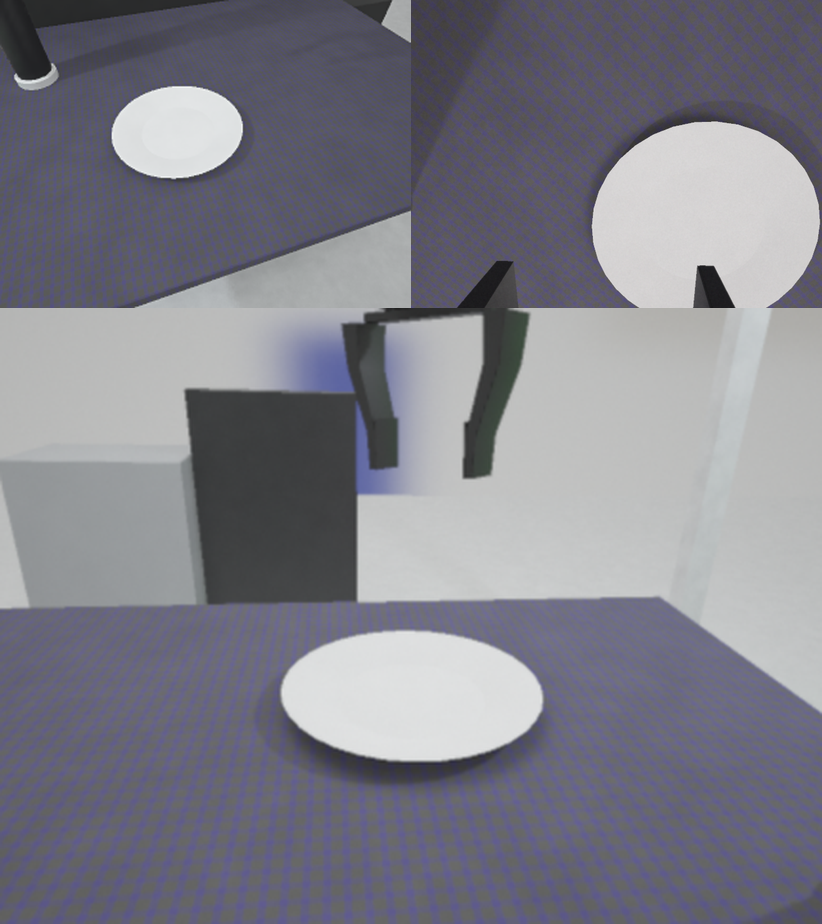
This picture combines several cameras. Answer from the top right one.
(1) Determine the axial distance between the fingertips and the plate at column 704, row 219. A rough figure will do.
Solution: 9 inches
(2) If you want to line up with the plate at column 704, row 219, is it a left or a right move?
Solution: right
